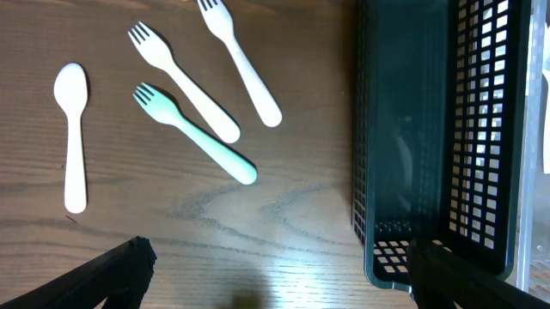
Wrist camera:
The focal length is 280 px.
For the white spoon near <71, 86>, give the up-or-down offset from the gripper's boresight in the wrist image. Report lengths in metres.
0.009 m up
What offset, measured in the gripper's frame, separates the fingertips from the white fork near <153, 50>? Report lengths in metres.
0.129 m left, 0.043 m up, 0.237 m forward
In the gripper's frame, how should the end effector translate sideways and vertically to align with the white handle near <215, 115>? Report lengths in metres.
0.066 m left, 0.021 m down
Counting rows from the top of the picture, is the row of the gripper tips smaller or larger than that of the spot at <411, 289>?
Smaller
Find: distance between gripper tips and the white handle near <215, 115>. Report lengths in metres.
0.227 m
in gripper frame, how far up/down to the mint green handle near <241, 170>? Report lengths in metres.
0.077 m down
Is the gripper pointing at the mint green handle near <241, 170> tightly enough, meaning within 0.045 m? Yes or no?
No
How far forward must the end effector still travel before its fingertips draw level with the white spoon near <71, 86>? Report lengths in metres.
0.222 m
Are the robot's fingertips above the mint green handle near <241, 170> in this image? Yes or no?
No
